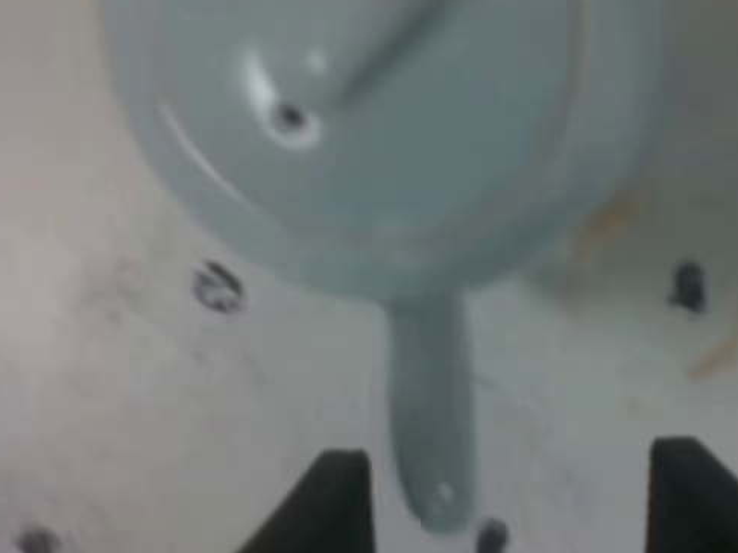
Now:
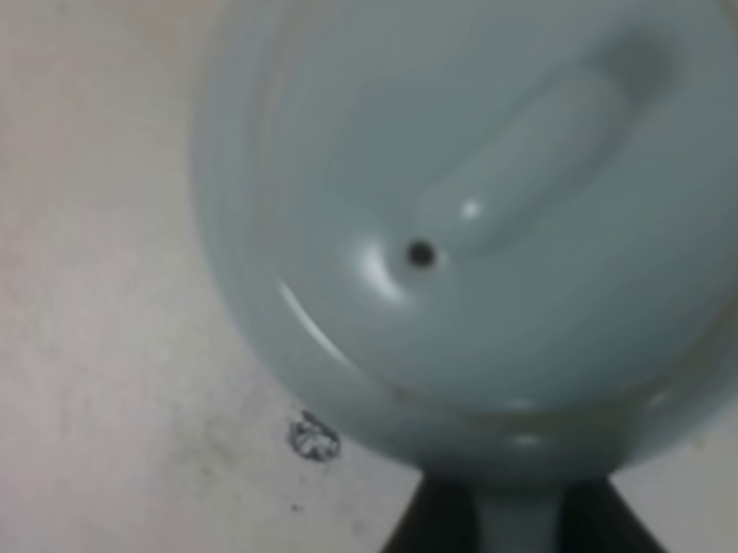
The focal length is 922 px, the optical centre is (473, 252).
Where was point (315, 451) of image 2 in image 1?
[219, 302]
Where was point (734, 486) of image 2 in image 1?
[601, 354]
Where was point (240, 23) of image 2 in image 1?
out of view
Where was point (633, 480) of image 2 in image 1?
[512, 344]
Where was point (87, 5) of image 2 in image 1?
out of view
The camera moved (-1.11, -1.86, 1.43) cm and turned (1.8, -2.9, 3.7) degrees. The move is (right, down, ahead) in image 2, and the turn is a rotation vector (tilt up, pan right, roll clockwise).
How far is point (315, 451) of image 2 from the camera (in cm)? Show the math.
Match in image 1: (219, 302)
Lens distortion: small
With the camera's turn undone = (219, 302) rotated by (-1.8, 2.9, -3.7) degrees = (273, 345)
Shift in y = 345 - 451 = -106 px
Pixels from centre = 345 - 252 = 93 px
Depth = (focal length * move down - pixels from centre * move ahead) / shift = (922 * (-1.86) - 93 * 1.43) / (-106) = (-1714.92 - 132.99) / (-106) = -1847.91 / (-106) = 17.4 cm
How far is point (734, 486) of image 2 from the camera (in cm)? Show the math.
Match in image 1: (601, 354)
Lens distortion: small
With the camera's turn undone = (601, 354) rotated by (-1.8, 2.9, -3.7) degrees = (657, 374)
Shift in y = 374 - 486 = -112 px
Pixels from centre = 374 - 252 = 122 px
Depth = (focal length * move down - pixels from centre * move ahead) / shift = (922 * (-1.86) - 122 * 1.43) / (-112) = (-1714.92 - 174.46) / (-112) = -1889.38 / (-112) = 16.9 cm
